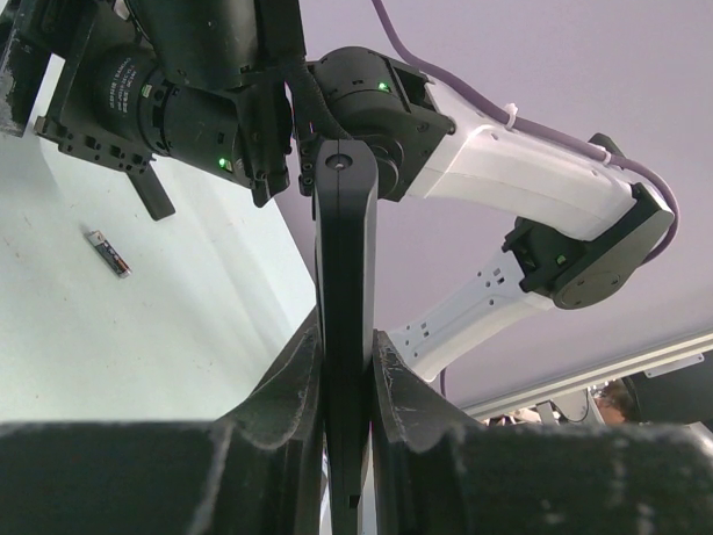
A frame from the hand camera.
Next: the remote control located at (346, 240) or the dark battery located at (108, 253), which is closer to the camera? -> the remote control
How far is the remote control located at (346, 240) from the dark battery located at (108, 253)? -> 32.6 centimeters
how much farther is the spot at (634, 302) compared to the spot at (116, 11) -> 55.6 centimeters
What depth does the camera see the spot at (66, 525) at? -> 2.9 centimeters
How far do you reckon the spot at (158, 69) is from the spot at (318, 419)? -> 22.9 centimeters
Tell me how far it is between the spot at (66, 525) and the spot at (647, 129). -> 88.3 centimeters
